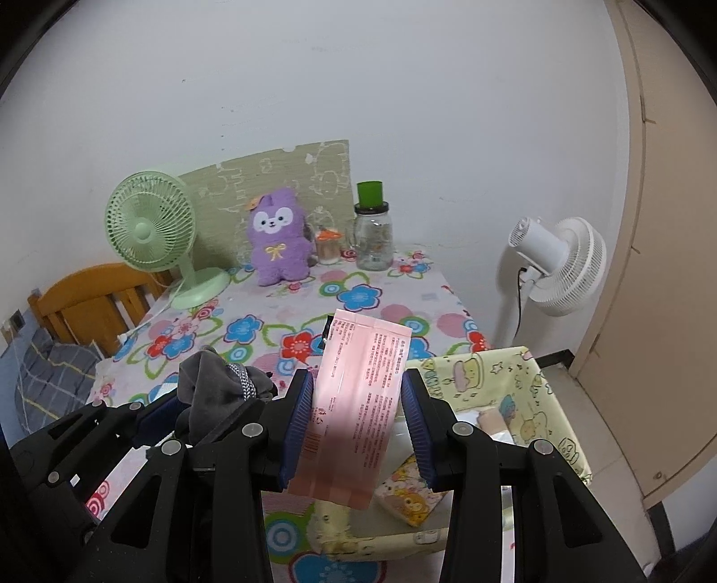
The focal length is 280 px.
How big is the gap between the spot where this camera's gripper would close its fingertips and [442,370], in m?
0.138

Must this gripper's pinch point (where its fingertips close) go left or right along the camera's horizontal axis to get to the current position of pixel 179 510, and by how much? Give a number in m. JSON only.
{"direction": "left", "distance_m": 0.046}

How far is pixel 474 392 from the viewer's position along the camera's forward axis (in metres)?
0.254

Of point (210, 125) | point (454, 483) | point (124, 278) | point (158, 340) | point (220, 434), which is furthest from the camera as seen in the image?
point (124, 278)

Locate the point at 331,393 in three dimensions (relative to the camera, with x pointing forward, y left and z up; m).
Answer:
(0.118, 0.011, -0.038)

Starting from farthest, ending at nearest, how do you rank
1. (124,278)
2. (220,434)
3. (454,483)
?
(124,278) > (220,434) > (454,483)

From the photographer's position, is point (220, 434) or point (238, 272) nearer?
point (220, 434)

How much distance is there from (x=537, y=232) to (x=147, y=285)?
3.648 ft

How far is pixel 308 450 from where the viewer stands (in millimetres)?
107

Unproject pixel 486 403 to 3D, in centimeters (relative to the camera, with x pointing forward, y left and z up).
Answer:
(26.6, -14.2, -10.5)

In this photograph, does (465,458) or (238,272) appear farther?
(238,272)

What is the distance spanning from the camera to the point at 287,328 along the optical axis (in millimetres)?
460

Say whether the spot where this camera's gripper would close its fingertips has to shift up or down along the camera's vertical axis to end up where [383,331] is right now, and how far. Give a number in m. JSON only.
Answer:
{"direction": "up", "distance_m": 0.025}

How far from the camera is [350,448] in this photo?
0.108 m

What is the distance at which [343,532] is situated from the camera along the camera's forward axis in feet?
0.457

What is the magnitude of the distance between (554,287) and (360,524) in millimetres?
681

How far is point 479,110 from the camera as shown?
0.524m

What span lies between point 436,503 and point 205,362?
20.9 centimetres

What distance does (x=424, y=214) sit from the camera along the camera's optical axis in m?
0.681

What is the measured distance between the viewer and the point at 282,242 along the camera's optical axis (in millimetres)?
564

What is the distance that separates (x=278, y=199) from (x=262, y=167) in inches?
3.90

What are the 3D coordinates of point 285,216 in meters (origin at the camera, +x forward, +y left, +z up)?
(0.573, 0.157, 0.200)

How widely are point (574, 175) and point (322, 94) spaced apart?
80.0 centimetres

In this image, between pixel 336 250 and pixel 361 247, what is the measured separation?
83 millimetres

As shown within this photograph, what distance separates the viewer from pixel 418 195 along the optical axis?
652mm

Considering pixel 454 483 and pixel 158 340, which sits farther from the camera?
pixel 158 340

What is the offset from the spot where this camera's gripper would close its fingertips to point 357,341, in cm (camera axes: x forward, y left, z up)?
(0.0, 0.1, 2.1)
